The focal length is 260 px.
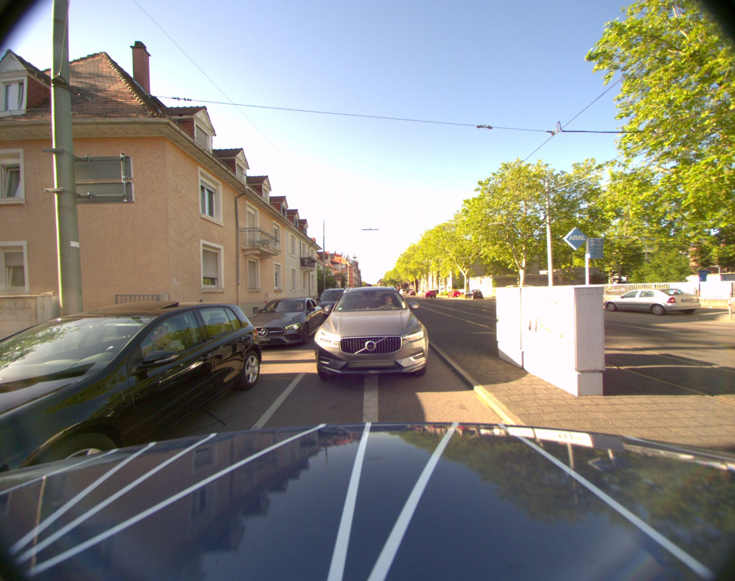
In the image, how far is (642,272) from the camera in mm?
24373

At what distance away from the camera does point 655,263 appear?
21.4 m

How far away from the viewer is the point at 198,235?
431 inches

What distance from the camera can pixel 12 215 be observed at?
9196mm

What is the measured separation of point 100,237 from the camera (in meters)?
9.19

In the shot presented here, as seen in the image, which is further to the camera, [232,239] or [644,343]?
[232,239]

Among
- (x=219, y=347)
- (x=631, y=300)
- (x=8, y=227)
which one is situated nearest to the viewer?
(x=219, y=347)

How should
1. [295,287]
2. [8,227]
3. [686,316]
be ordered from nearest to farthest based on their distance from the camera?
[8,227] < [686,316] < [295,287]

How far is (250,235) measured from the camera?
16.2 metres

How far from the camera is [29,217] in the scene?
30.2ft

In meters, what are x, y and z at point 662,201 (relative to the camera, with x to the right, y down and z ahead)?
(14.45, -4.50, 12.71)

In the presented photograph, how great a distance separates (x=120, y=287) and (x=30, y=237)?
3665mm

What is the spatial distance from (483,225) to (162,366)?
3477 cm

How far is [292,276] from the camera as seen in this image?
2373 centimetres

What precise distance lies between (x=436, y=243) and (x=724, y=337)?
3935cm

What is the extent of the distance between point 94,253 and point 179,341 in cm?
989

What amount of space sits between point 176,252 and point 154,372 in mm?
9330

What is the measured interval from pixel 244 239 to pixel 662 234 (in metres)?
58.2

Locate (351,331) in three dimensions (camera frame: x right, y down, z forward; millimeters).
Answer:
(-282, 621, 4252)

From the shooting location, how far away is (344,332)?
4.25 meters

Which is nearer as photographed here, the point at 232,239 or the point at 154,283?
the point at 154,283

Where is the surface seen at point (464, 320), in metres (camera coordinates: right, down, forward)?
(4.58, 1.30, 12.33)

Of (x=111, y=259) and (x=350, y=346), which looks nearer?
(x=350, y=346)
